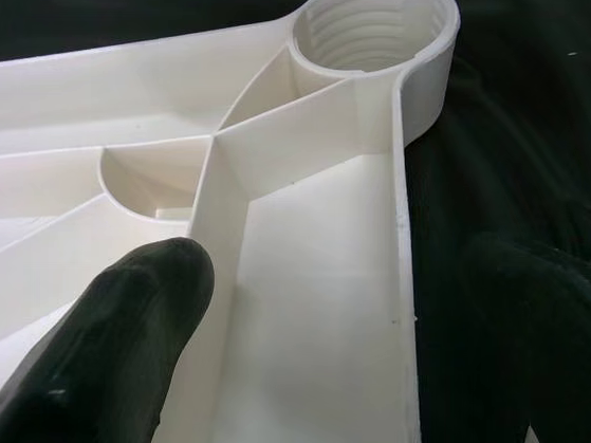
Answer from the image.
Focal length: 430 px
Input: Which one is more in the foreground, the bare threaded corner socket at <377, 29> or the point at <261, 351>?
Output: The point at <261, 351>
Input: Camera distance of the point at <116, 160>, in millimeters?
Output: 150 millimeters
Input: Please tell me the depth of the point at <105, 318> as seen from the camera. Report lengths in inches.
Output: 2.4 inches
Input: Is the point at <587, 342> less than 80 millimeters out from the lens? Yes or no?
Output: Yes
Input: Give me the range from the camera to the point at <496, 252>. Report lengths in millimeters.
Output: 84 millimeters
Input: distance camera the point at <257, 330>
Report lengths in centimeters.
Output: 13.7 centimeters
